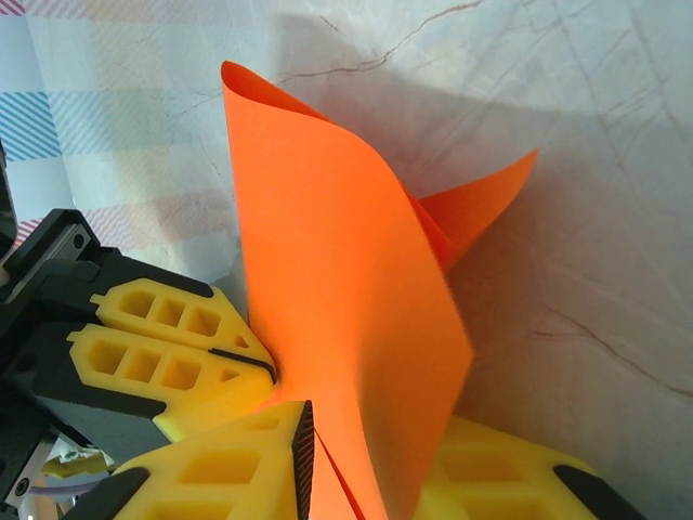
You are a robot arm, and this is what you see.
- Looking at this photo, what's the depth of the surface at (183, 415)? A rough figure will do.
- Roughly 5 inches
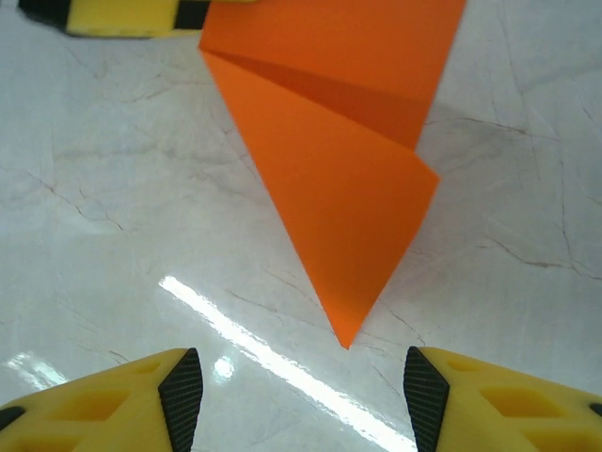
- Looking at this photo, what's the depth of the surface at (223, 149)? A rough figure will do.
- Roughly 7 inches
